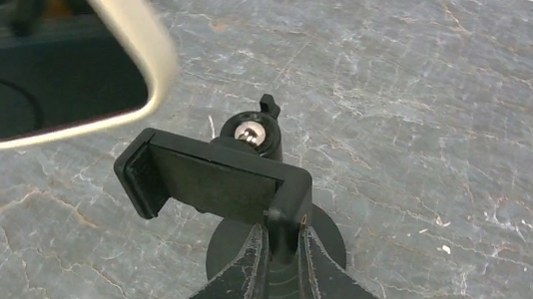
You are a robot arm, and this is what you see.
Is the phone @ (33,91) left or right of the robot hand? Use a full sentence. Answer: To reach the phone @ (33,91), the hand has to go left.
